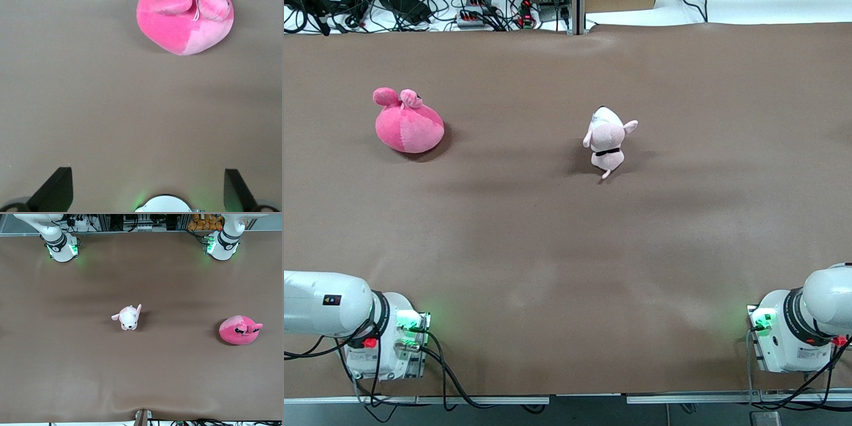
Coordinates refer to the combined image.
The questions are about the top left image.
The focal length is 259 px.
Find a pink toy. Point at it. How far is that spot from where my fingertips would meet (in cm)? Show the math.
Where the fingertips would meet: at (148, 185), depth ~ 16.4 cm
Pink toy: at (186, 15), depth ~ 41.6 cm
Ahead = object depth - fingertip depth = 41.6 - 16.4 = 25.2 cm
Right of the fingertips ~ 4.5 cm
Down from the fingertips ~ -17.8 cm
Straight-line distance = sqrt(ahead**2 + right**2 + down**2) = sqrt(25.2**2 + 4.5**2 + (-17.8)**2) = 31.2 cm
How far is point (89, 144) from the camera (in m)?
0.675
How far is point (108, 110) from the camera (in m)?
0.639
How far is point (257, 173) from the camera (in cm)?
65.9
